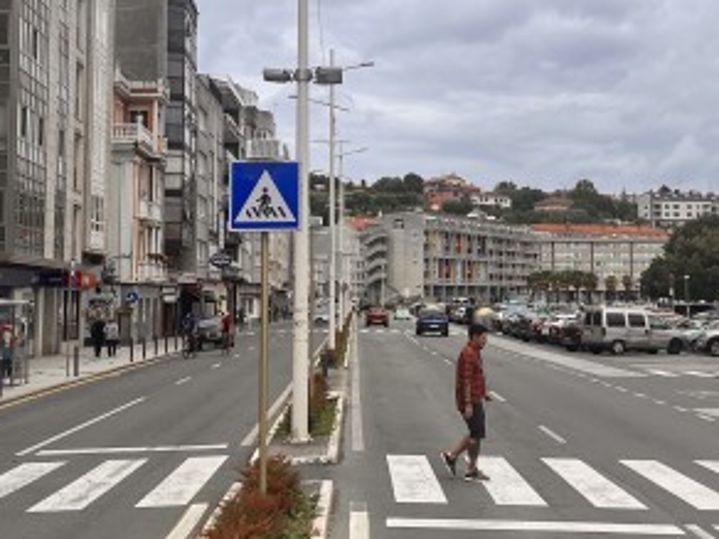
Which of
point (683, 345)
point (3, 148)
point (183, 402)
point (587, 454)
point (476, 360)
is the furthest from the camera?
point (683, 345)

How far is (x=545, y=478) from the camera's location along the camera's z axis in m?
15.5

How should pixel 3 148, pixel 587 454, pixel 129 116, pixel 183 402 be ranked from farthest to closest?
pixel 129 116
pixel 3 148
pixel 183 402
pixel 587 454

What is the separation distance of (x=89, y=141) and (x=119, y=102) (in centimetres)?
1044

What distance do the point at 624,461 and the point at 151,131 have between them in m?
58.1

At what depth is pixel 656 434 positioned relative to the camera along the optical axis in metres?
20.9

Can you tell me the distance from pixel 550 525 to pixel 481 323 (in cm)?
287

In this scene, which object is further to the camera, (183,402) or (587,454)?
(183,402)

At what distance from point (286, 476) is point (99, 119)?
4988 centimetres

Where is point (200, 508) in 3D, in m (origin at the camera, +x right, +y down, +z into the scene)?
(-1.55, 2.33, 13.46)

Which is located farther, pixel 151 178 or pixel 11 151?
pixel 151 178

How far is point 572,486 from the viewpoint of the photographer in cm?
1488

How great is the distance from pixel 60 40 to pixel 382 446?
37945 mm

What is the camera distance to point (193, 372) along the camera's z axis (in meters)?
41.2

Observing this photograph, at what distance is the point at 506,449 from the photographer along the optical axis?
1849 cm

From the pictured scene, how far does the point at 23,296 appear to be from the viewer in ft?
162

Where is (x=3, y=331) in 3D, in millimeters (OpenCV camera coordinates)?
(-9287, 1568, 35852)

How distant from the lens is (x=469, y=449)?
15.8 m

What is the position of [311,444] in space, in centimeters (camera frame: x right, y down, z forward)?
(-62, 232, 1813)

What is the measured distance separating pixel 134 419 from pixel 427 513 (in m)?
12.5

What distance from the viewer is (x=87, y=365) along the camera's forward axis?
4586 centimetres

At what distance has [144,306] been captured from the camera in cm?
7352

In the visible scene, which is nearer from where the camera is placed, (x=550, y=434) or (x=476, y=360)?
(x=476, y=360)
